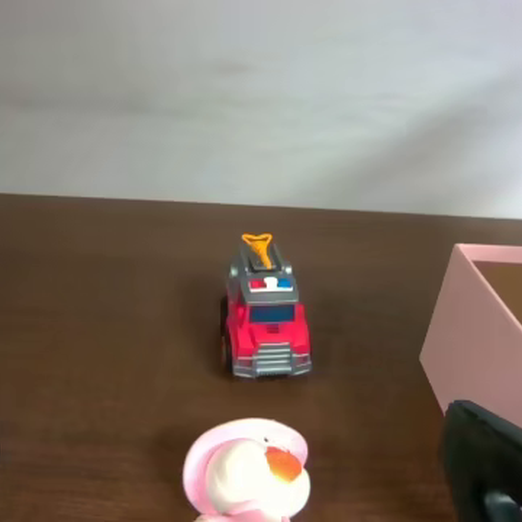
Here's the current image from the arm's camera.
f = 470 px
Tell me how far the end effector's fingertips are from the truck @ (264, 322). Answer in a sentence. The distance from the fingertips to the truck @ (264, 322) is 9.5 in.
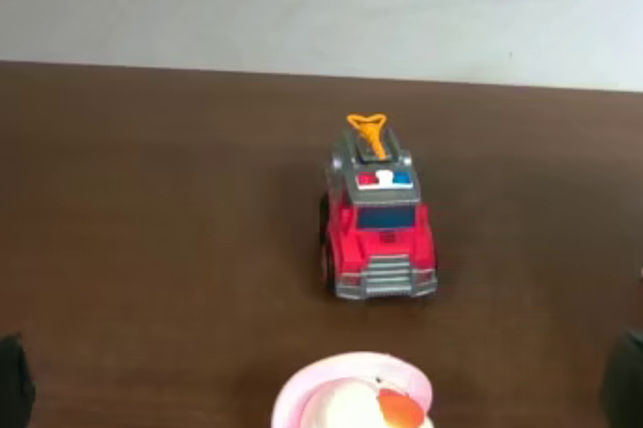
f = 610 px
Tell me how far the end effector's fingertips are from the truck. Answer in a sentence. The distance from the fingertips to the truck is 9.3 in.
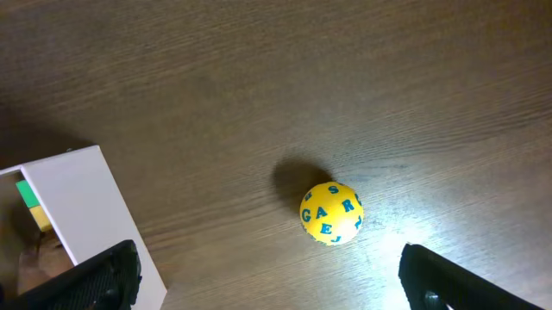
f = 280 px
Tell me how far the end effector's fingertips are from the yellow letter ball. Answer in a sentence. The distance from the fingertips to the yellow letter ball is 7.1 in.
